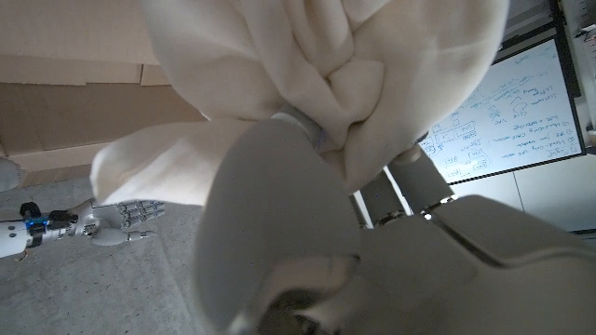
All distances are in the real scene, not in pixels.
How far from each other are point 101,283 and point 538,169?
2.92m

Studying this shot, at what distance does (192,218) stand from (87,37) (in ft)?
3.70

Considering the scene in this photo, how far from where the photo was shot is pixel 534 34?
1.52 meters

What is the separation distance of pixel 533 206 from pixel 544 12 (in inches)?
53.96

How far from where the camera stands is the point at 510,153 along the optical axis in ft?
5.13

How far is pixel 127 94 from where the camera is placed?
371 mm

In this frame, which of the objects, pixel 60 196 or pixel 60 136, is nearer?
pixel 60 136

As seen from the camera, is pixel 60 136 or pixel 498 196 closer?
pixel 60 136

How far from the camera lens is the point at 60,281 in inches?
28.83

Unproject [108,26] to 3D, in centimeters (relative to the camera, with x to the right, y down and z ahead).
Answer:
(-15.6, -11.4, 16.9)

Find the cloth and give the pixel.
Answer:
(307, 75)

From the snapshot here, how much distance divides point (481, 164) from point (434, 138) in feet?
1.28

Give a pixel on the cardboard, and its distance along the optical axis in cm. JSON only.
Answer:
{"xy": [64, 102], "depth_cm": 31.7}

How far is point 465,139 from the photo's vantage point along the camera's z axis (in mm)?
1674

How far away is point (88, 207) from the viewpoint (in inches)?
19.29

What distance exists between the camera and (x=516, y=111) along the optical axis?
1.51 meters

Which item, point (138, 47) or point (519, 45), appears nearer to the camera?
point (138, 47)

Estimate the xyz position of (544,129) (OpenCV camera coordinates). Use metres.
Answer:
(1.734, -0.313, 1.460)

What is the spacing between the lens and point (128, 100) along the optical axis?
14.58 inches
